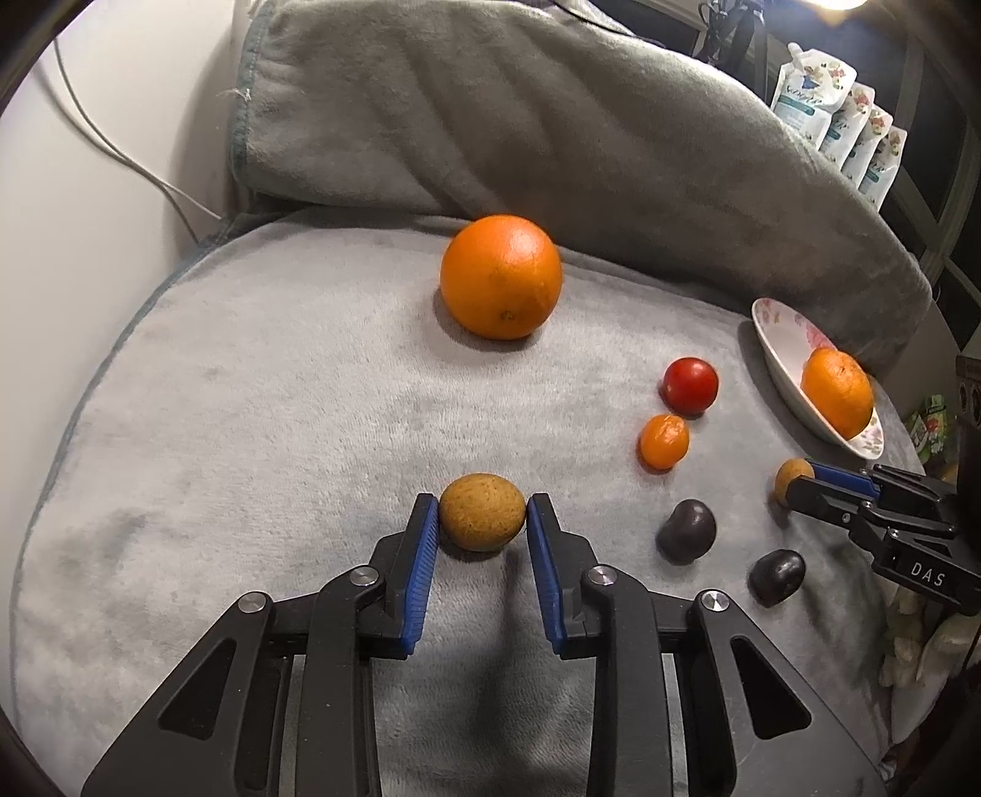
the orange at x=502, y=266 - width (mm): 60
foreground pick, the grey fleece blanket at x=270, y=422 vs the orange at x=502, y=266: grey fleece blanket
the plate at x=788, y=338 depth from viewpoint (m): 0.266
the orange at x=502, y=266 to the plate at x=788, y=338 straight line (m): 0.299
